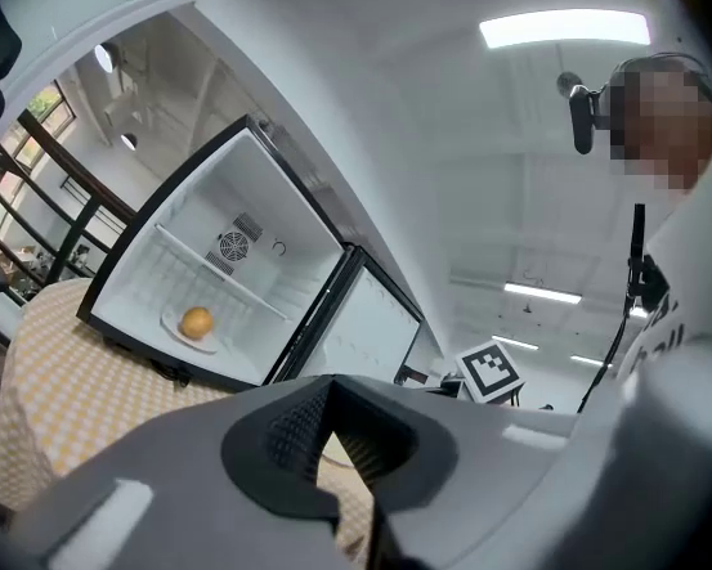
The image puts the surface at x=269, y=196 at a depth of 43 centimeters.
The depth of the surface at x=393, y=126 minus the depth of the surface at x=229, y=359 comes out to 148 centimeters.
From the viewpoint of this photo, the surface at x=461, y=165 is 231 centimeters away.
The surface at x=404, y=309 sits 66 centimeters from the camera.
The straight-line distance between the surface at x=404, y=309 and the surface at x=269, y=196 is 54 centimeters.
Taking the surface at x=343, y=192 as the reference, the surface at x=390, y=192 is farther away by 38 centimeters.
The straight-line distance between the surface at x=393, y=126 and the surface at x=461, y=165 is 112 centimeters.
